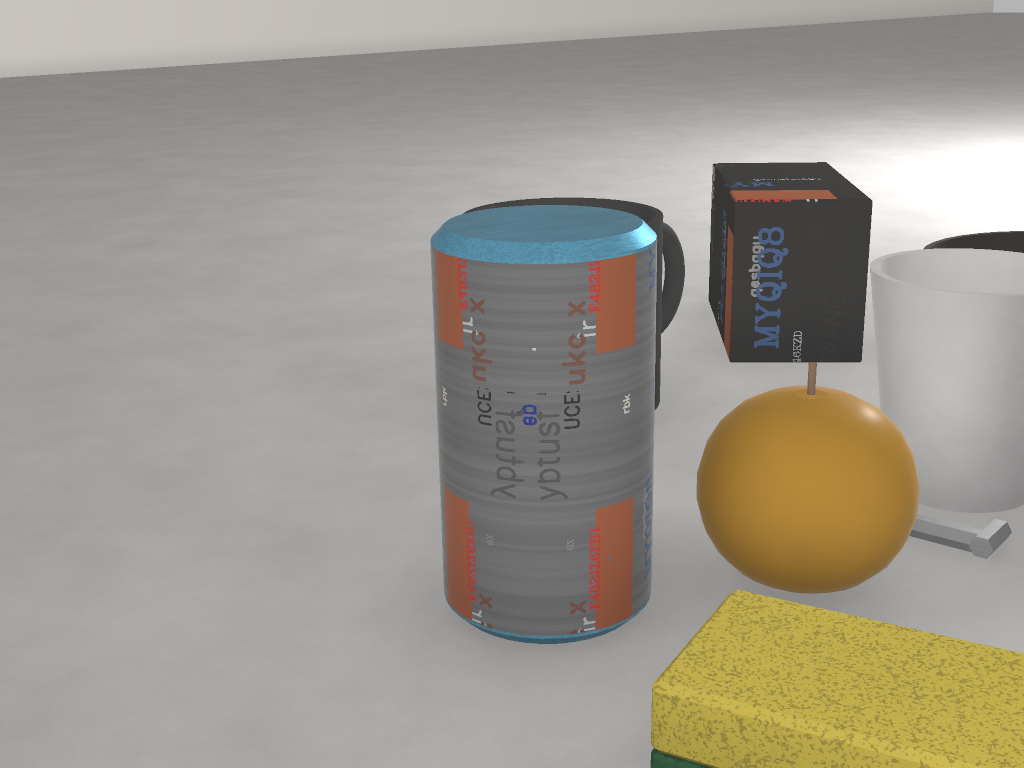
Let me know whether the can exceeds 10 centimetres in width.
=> No.
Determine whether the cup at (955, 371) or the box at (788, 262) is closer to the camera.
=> The cup.
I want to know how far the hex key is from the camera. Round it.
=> 43 centimetres.
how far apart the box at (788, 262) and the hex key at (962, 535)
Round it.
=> 23 centimetres.
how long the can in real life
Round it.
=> 13 centimetres.
